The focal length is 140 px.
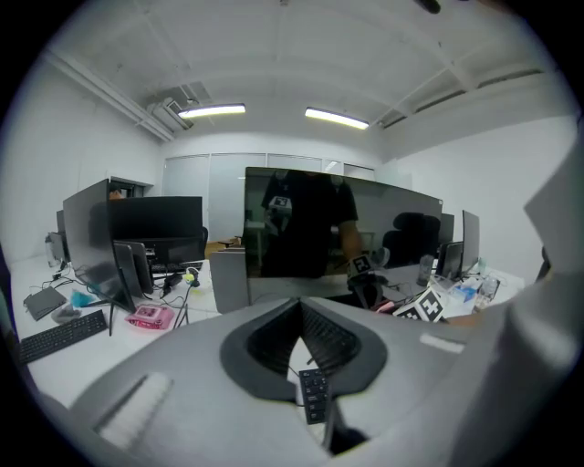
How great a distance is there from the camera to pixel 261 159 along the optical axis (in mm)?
2563

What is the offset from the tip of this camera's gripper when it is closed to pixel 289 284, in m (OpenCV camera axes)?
(-0.017, 0.058, 0.165)

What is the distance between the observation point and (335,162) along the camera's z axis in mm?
2799

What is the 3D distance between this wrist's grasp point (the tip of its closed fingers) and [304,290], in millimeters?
185

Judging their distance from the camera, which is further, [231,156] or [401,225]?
[231,156]

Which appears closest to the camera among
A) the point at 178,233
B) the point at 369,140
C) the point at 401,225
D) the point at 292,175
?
the point at 292,175

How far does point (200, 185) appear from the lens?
7.964 feet

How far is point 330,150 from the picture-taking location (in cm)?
275.1

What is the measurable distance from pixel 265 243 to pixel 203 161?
3145 millimetres

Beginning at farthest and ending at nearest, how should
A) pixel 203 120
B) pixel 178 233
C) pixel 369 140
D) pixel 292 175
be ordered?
pixel 369 140 → pixel 203 120 → pixel 178 233 → pixel 292 175

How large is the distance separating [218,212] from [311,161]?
2194 mm

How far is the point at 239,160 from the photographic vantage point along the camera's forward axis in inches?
98.39

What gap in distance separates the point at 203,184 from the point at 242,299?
2.877m

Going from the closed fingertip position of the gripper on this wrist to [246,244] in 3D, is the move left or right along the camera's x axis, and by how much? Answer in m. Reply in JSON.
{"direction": "left", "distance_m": 0.101}

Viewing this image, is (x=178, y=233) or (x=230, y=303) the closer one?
(x=230, y=303)

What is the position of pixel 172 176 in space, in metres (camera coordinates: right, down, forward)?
(-2.624, -1.183, 2.289)

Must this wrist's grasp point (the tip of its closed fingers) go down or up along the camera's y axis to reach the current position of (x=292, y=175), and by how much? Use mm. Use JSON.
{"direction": "up", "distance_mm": 161}

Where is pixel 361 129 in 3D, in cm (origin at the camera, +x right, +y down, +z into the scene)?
(168.4, -254.0, 274.9)

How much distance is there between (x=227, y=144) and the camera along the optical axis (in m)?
2.411

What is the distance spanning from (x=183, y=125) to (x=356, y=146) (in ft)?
12.960

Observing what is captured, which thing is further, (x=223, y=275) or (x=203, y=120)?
(x=203, y=120)

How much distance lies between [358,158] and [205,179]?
3.419 m

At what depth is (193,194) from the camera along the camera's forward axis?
2.428m

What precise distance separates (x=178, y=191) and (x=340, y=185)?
338.3 centimetres

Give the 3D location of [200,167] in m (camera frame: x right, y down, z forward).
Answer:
(-1.944, -1.321, 2.377)

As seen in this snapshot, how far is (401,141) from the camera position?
235.9 cm

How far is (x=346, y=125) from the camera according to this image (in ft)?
8.884
